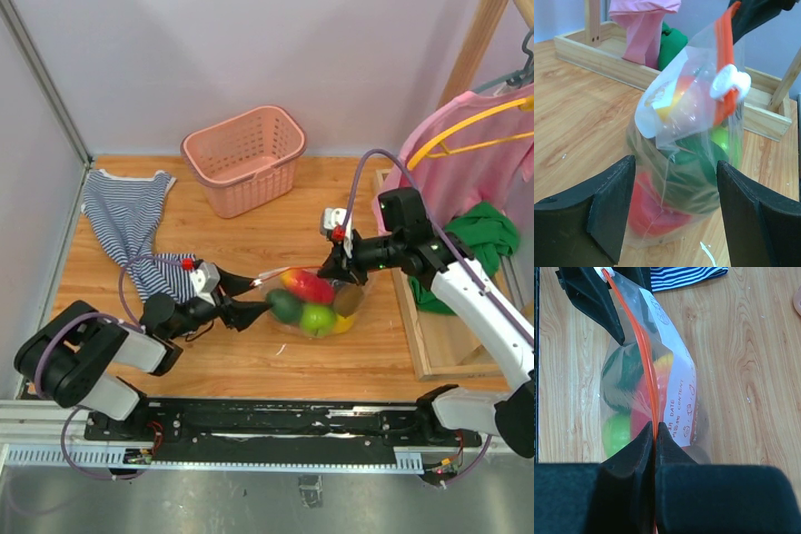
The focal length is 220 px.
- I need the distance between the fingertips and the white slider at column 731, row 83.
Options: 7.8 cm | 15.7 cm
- 7.8 cm
